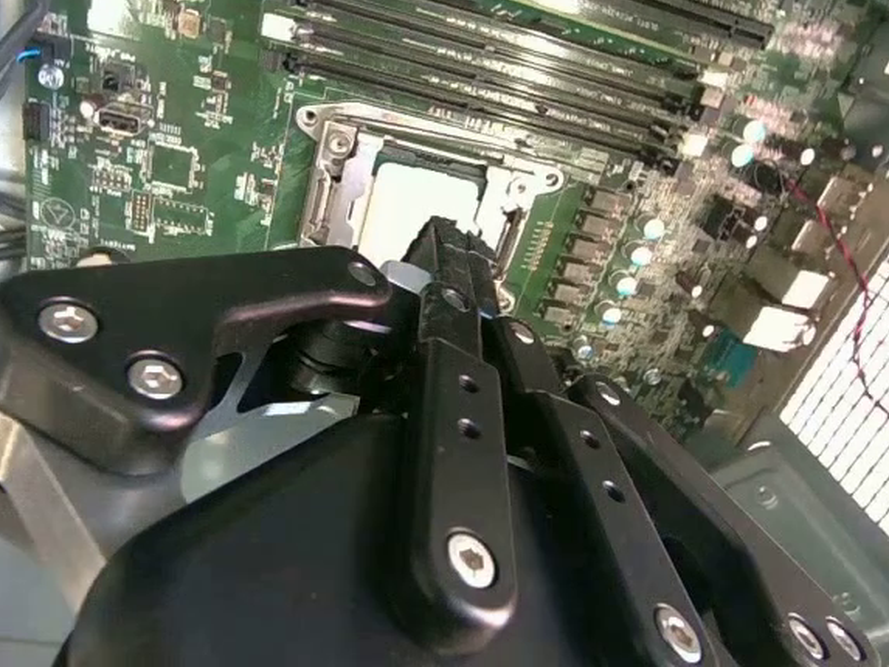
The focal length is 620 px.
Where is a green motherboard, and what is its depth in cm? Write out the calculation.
Pixel: (607, 93)
Edge pixels: (27, 179), (868, 179)
Size in pixels = 868 - 27 = 841 px
True size ~ 31.5 cm
Depth = focal length * true size / size in pixels = 620 * 31.5 / 841 = 23.2 cm
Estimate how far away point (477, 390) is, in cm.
9.2
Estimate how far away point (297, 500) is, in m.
0.068
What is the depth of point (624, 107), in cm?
22.3
